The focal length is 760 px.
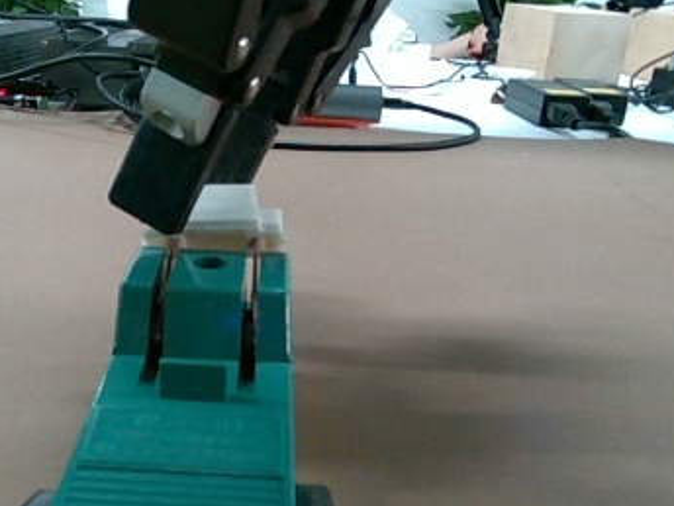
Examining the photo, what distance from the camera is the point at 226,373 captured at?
168 millimetres

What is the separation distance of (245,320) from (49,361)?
0.287ft

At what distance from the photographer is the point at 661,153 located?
0.625 meters

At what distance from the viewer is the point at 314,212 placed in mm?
406

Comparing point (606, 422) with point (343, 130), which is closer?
point (606, 422)

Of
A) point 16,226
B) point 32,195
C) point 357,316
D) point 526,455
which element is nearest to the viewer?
point 526,455

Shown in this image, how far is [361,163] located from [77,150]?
0.634ft

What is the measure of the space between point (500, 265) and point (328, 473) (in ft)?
0.596

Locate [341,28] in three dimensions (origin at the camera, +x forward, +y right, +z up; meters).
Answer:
(0.222, 0.001, 0.065)

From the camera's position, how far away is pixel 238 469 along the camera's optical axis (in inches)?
5.62

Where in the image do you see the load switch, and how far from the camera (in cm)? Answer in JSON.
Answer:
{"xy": [187, 475], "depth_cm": 13.9}

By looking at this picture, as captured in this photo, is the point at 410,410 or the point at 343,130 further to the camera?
the point at 343,130

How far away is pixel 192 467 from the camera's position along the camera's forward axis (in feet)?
0.465

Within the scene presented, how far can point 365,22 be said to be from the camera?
238 mm

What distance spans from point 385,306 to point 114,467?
0.564 ft

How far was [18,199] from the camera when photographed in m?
0.388

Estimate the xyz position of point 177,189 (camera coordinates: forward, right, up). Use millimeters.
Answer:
(191, -41, 16)

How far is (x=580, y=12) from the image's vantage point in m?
1.042
